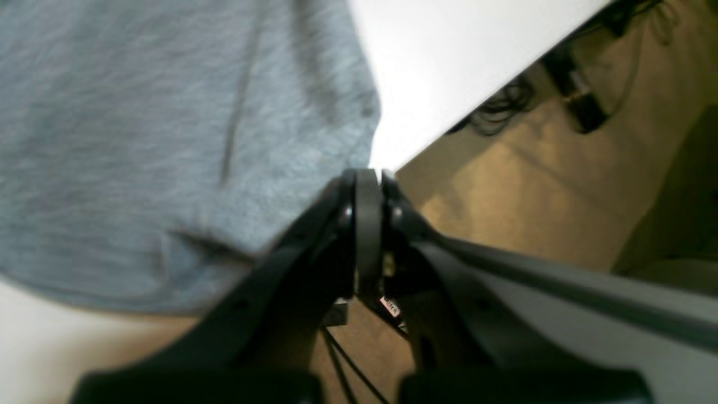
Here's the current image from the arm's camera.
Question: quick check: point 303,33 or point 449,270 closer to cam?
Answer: point 449,270

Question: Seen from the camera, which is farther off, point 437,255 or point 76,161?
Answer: point 76,161

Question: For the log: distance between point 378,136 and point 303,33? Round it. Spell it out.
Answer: seven centimetres

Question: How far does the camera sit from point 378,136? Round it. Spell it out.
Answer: seventeen centimetres

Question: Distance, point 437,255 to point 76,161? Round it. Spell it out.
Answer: sixteen centimetres

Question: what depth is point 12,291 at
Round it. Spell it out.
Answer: thirteen centimetres

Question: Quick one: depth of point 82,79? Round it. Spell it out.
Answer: thirteen centimetres

